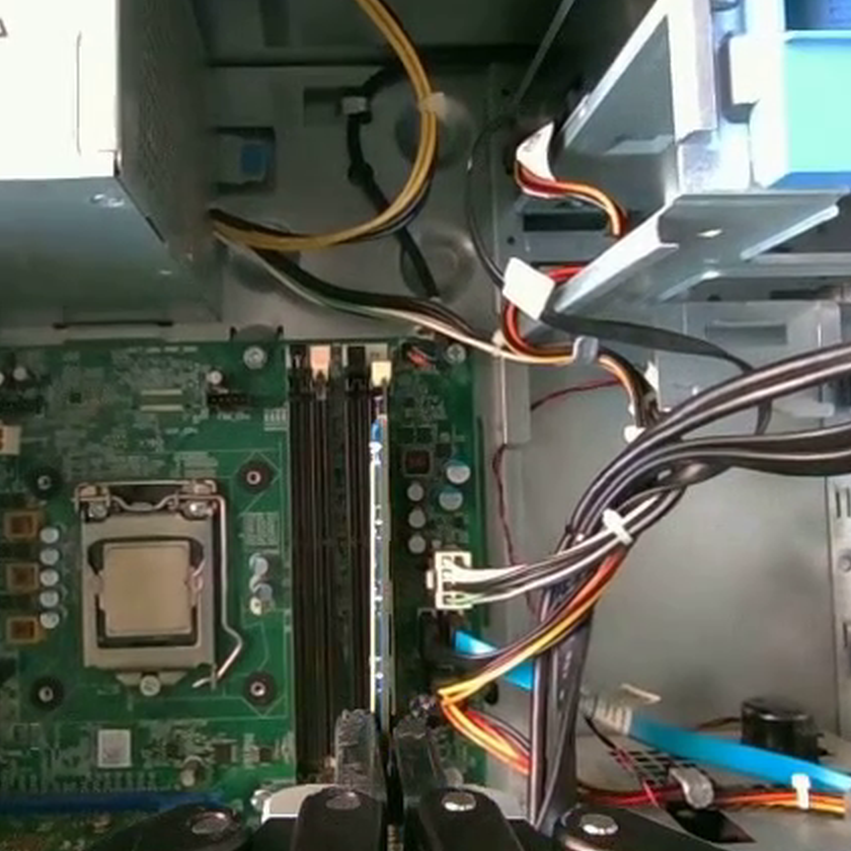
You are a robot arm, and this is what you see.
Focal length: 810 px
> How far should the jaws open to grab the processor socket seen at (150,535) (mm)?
50 mm
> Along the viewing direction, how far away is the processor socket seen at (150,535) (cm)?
28.3 cm
